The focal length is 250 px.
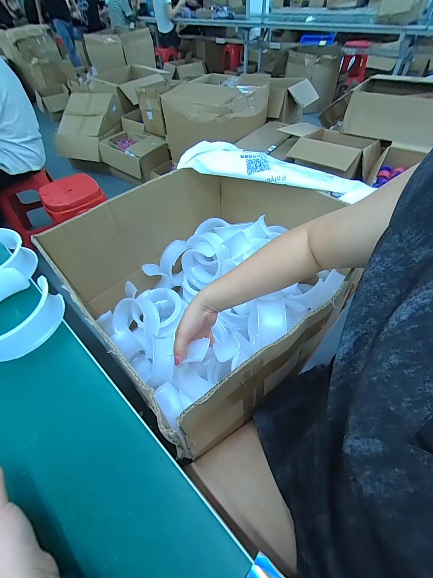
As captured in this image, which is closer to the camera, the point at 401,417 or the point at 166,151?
the point at 401,417

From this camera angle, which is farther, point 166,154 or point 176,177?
point 166,154

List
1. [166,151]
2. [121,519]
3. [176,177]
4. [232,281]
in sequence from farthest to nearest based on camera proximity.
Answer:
[166,151] → [176,177] → [232,281] → [121,519]

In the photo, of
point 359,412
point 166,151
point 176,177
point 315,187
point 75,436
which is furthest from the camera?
point 166,151

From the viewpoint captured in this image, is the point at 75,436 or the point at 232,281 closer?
the point at 75,436

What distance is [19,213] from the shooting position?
168.8 centimetres

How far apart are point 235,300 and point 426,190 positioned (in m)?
0.30

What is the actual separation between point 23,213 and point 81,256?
1.55 metres

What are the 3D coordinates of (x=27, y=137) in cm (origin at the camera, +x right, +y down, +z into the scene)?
(-96.6, -77.6, 125.8)

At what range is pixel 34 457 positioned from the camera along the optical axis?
0.29 metres

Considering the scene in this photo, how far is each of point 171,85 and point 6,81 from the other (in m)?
1.06

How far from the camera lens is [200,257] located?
78.2 cm

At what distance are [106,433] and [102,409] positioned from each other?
1.33 inches

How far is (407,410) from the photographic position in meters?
0.19

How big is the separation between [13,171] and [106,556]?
1.63m

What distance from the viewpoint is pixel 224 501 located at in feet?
1.19

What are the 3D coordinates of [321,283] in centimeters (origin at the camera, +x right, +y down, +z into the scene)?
(23.2, -1.3, 54.4)

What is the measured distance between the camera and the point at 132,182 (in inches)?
84.63

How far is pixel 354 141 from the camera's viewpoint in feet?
3.93

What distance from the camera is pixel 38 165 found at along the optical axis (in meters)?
1.34

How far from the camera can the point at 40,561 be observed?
19.4 centimetres

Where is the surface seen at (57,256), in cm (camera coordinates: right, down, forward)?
(-35.5, -7.3, 54.8)

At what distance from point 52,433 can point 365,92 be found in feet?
5.55
